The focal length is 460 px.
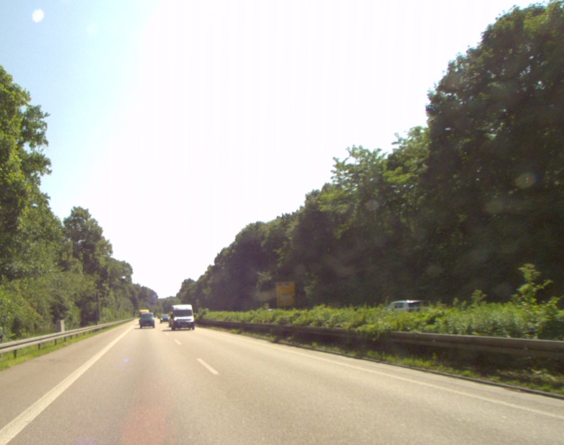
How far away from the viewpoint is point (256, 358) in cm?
1588

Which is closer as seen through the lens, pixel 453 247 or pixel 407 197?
pixel 453 247

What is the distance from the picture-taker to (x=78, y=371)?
40.0 feet

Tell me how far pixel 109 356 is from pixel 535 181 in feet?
113

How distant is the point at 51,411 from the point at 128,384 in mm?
3152

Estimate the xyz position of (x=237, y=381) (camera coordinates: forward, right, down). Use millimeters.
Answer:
(10805, -1041, 3806)

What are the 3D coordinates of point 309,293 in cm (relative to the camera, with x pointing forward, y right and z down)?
(7283, 347, 1085)

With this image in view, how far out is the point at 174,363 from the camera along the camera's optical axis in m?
14.4

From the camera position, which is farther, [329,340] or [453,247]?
[453,247]

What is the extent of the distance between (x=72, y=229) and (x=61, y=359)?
6243 cm

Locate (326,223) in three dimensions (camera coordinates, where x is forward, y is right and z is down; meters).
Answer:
(66.61, 4.96, 0.43)

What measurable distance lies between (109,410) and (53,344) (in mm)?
18888

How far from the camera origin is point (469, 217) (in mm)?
45964

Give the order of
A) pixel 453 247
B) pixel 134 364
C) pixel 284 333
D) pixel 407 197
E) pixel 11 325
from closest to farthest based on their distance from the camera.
1. pixel 134 364
2. pixel 11 325
3. pixel 284 333
4. pixel 453 247
5. pixel 407 197

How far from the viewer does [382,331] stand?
1406 cm

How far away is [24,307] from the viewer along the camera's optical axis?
2051 centimetres

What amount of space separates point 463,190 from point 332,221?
2718 cm

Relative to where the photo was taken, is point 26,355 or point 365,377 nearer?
point 365,377

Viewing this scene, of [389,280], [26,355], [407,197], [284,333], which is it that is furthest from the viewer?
[407,197]

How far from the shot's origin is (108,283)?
233ft

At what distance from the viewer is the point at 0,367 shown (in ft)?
40.3

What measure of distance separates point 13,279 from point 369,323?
791 inches

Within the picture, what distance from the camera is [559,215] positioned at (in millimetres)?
34561
